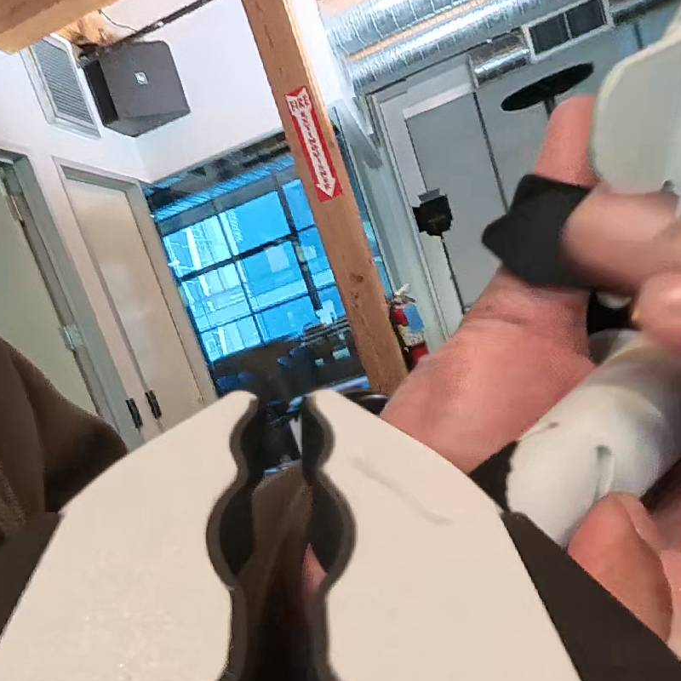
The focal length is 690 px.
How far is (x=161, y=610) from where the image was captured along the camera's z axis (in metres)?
0.075

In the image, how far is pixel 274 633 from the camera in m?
0.210

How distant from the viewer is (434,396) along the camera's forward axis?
0.562 ft

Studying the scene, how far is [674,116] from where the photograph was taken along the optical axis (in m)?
0.176

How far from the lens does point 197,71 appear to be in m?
4.456

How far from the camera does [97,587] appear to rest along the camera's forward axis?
78mm

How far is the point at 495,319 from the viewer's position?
0.583ft
